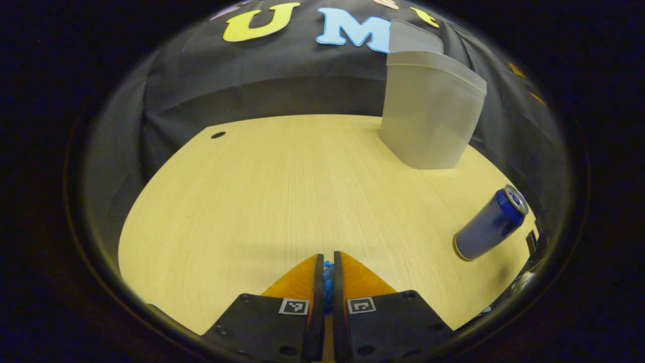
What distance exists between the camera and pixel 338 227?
201mm

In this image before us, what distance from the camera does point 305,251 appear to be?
0.566 ft

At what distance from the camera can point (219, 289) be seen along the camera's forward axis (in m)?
0.119

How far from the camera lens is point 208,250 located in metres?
0.158

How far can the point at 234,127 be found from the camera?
1.719ft

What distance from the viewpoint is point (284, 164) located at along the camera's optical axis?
1.040ft

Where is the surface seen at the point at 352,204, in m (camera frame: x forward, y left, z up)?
(0.234, -0.045, -0.031)

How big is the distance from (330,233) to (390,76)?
1.317ft

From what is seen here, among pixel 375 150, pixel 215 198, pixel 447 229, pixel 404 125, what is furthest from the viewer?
pixel 375 150

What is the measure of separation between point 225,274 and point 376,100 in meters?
0.815

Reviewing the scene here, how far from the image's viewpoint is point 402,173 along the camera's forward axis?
11.80 inches

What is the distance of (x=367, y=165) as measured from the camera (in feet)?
1.047

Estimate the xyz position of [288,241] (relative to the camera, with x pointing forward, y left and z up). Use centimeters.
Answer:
(18.3, 4.1, -7.6)

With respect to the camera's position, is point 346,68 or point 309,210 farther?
point 346,68

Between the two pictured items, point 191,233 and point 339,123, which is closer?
point 191,233

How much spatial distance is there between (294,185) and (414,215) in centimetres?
20.2

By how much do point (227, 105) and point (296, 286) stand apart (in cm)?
76.2
